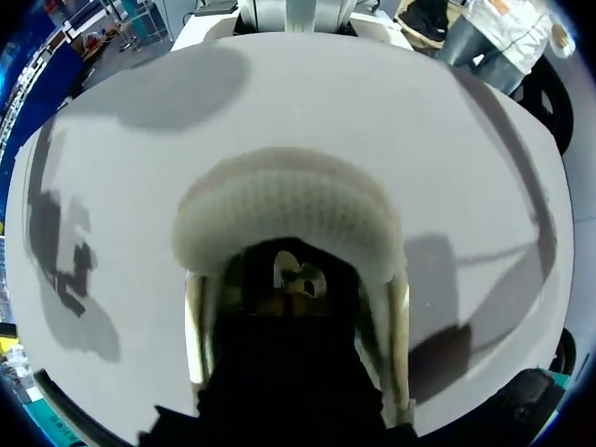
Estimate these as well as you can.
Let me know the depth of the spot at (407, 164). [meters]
It's roughly 0.157 m from the lens.
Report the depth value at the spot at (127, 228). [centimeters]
Approximately 13.9 cm.
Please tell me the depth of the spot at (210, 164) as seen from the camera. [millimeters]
The spot at (210, 164) sits about 149 mm away.
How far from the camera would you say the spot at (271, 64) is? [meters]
Maybe 0.166 m.
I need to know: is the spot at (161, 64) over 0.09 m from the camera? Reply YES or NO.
YES.
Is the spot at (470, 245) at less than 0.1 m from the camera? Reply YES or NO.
NO.
